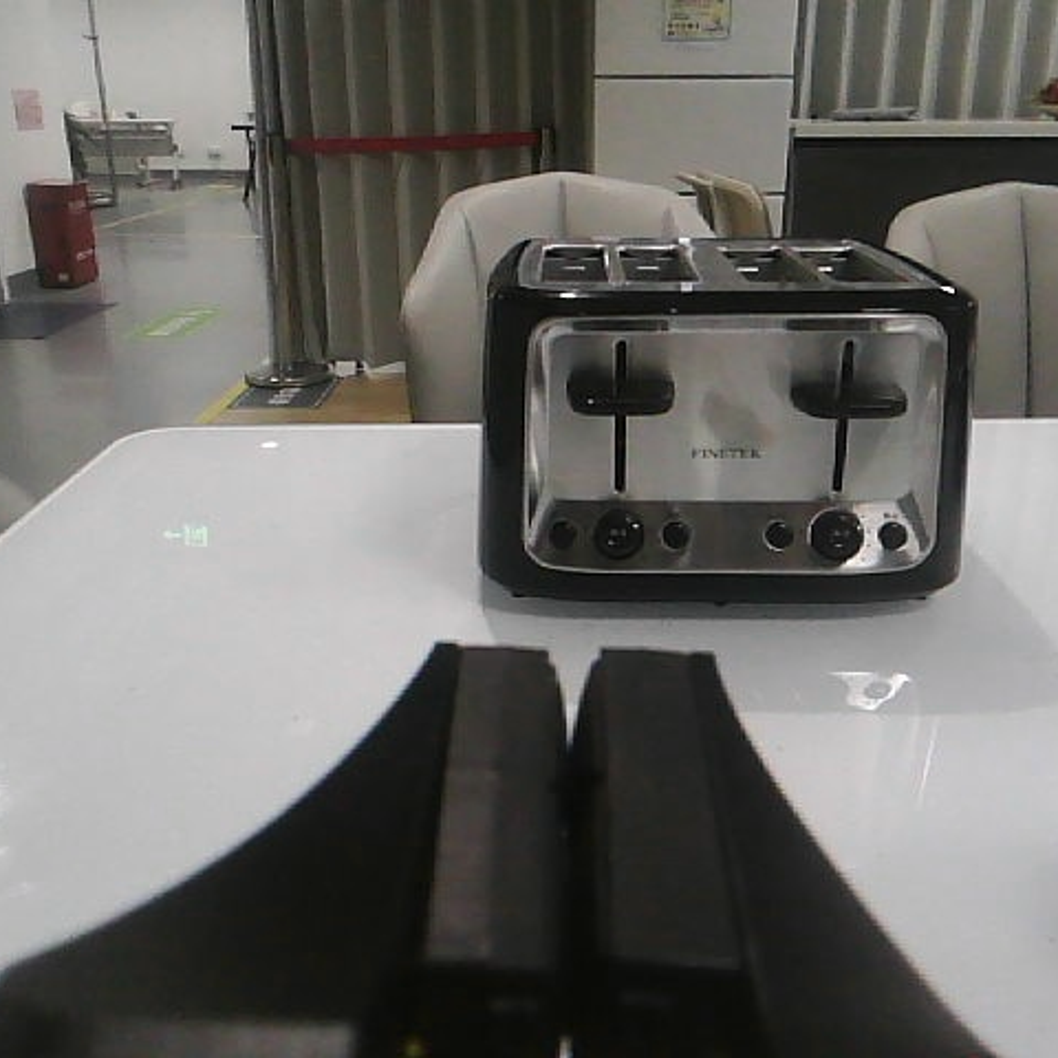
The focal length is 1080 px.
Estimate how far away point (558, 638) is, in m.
0.564
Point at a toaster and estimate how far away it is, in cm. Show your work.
Location: (728, 415)
Opposite edges: (484, 415), (969, 422)
Span in the image = √((969 - 484)² + (422 - 415)²) = 485 px
Real span ≈ 25.1 cm
Distance from the camera = focal length · real span / span in the image = 1080 · 25.1 / 485 = 55.9 cm
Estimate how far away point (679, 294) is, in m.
0.545
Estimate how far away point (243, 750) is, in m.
0.468
